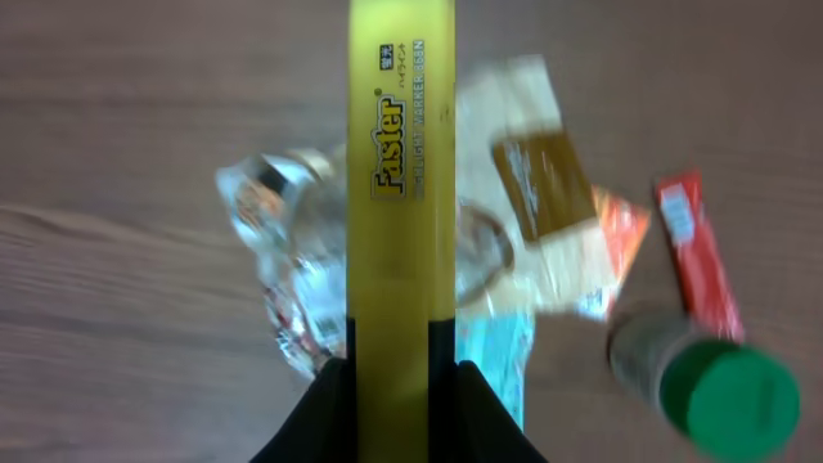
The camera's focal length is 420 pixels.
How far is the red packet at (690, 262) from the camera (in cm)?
27.7
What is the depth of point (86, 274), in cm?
28.0
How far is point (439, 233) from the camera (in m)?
0.086
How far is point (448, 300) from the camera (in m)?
0.087
